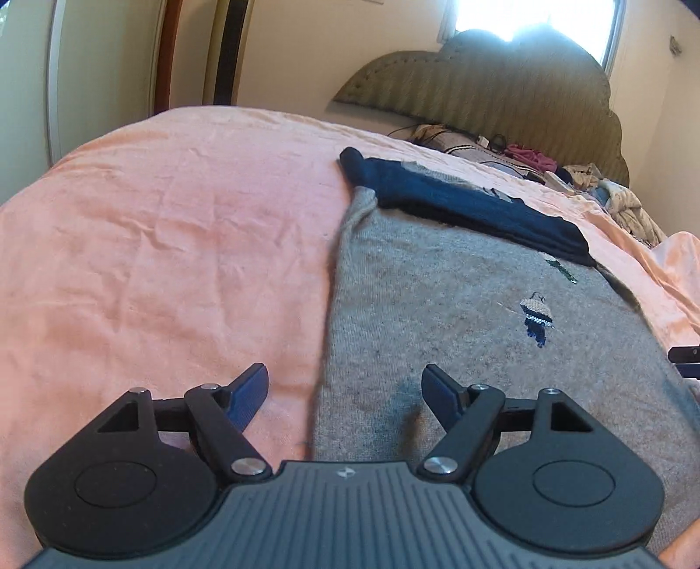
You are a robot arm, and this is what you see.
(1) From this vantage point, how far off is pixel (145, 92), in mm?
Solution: 935 millimetres from the camera.
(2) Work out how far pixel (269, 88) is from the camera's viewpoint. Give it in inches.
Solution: 44.0 inches.
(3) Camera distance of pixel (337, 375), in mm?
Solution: Looks like 161 millimetres.
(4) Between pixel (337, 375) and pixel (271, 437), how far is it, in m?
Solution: I'd say 0.048 metres.
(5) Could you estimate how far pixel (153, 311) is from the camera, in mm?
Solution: Around 160 millimetres.
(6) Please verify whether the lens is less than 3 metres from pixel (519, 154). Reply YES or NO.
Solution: YES
